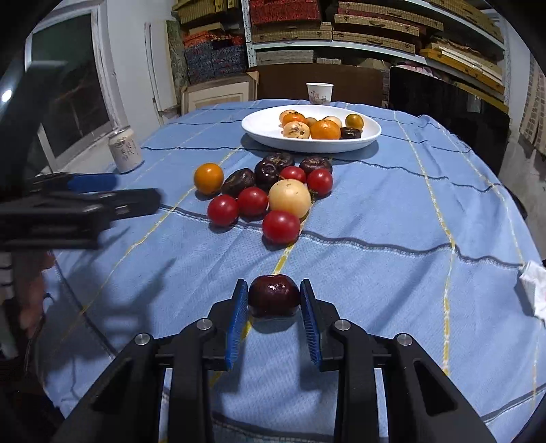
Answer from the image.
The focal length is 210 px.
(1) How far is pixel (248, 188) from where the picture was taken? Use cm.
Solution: In camera coordinates, pixel (248, 188) has a depth of 20.2 cm.
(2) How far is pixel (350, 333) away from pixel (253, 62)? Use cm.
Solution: Going straight from pixel (350, 333) to pixel (253, 62) covers 161.0 cm.
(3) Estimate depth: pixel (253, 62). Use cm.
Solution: The camera sees pixel (253, 62) at a depth of 110.2 cm.
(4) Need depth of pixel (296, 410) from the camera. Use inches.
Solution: The z-distance from the camera to pixel (296, 410) is 3.4 in.
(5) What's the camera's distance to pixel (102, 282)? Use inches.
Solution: The estimated depth of pixel (102, 282) from the camera is 6.2 in.
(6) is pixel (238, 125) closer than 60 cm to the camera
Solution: yes
